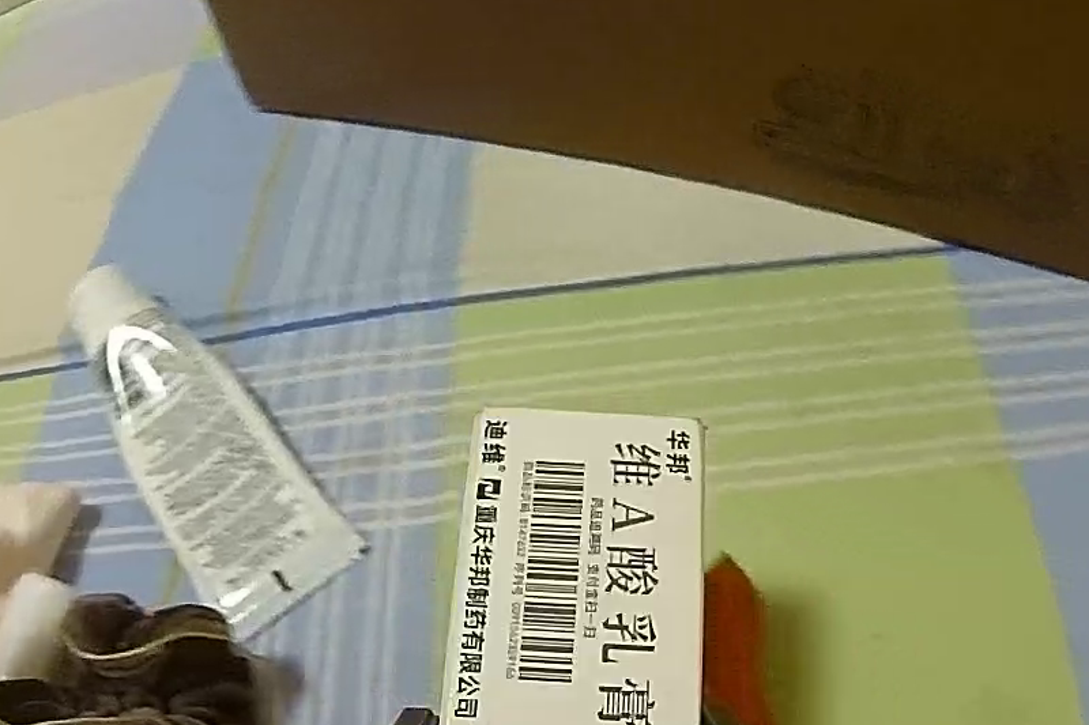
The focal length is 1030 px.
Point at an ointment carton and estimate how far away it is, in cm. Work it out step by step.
Location: (576, 690)
Edges: (437, 708), (701, 715)
Apparent span = √((701 − 437)² + (715 − 708)²) = 264 px
Actual span ≈ 3.5 cm
Distance from the camera = focal length × actual span ÷ apparent span = 1030 × 3.5 ÷ 264 = 13.7 cm
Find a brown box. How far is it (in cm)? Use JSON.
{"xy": [701, 51], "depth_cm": 26.5}
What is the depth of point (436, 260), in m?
0.311
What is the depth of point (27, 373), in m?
0.320
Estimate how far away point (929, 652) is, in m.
0.218
